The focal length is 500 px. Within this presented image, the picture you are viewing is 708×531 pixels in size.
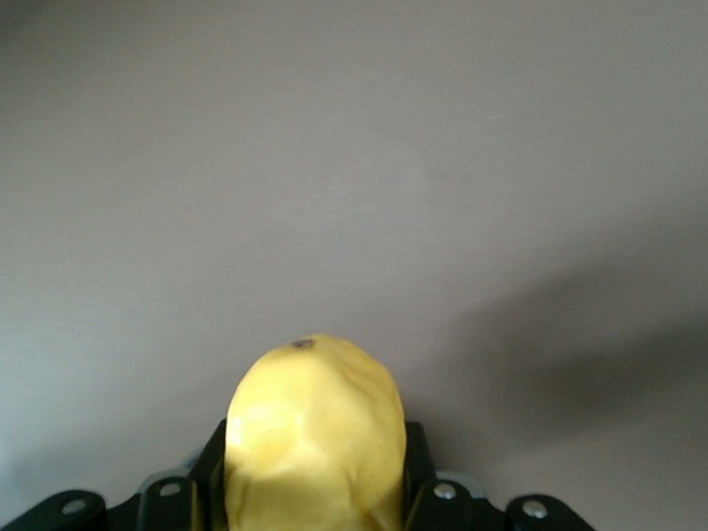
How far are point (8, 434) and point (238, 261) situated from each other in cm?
27.3

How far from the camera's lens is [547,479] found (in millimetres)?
297

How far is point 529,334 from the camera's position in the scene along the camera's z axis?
0.965ft

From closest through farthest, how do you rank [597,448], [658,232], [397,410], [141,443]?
[397,410] → [658,232] → [597,448] → [141,443]

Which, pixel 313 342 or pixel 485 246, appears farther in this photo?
pixel 485 246

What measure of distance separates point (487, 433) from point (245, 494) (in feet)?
0.710

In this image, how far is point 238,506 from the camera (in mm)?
126

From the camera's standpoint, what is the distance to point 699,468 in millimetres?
272

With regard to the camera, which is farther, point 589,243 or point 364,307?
point 364,307

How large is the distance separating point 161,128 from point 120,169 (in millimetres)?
46

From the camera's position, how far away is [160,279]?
1.196ft

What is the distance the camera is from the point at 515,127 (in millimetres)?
288

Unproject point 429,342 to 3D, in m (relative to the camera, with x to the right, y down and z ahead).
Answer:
(0.047, 0.048, 0.311)

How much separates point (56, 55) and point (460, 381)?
38.2cm

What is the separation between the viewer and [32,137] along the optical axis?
1.287ft

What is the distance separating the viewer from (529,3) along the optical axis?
280 millimetres

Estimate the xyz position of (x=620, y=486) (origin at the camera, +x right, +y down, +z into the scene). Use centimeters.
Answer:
(15.6, 13.0, 28.7)

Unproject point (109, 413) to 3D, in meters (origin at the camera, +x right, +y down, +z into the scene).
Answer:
(-0.194, 0.118, 0.392)

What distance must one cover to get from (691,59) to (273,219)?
25.6 cm

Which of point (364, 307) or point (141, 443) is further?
point (141, 443)

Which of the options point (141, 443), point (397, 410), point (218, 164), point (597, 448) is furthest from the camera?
point (141, 443)

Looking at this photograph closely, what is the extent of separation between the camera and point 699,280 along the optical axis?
0.868 ft
